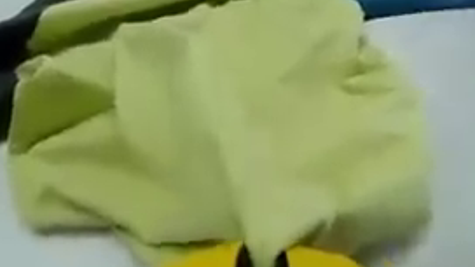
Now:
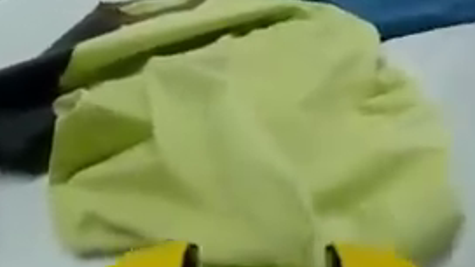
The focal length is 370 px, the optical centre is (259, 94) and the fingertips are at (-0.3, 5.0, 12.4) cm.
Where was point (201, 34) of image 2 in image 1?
[176, 1]
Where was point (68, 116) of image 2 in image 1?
[29, 82]
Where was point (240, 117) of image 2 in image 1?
[206, 91]
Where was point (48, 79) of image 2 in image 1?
[14, 43]
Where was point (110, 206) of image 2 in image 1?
[69, 180]
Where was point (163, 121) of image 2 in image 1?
[125, 91]
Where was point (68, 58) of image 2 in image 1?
[36, 22]
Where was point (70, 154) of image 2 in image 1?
[30, 123]
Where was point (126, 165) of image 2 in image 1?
[85, 137]
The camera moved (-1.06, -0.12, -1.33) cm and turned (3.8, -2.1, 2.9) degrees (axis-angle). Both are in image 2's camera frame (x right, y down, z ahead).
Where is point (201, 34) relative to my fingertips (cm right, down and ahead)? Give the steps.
In image 1: (176, 1)
Lens distortion: too large to triangulate
Depth ≈ 32.3 cm
Right of the camera ≈ -5.1 cm
Down from the camera ≈ -5.4 cm
Offset = (right, down, depth) - fingertips = (-5.1, -5.4, 32.3) - (-0.3, 5.0, 12.4) = (-4.8, -10.4, 19.9) cm
Between the fingers? no
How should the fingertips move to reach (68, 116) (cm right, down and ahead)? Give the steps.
In image 1: (29, 82)
Lens distortion: too large to triangulate
Depth ≈ 20.6 cm
Right of the camera ≈ -11.7 cm
Down from the camera ≈ 1.3 cm
Offset = (right, down, depth) - fingertips = (-11.7, 1.3, 20.6) - (-0.3, 5.0, 12.4) = (-11.4, -3.7, 8.2) cm
Between the fingers? no
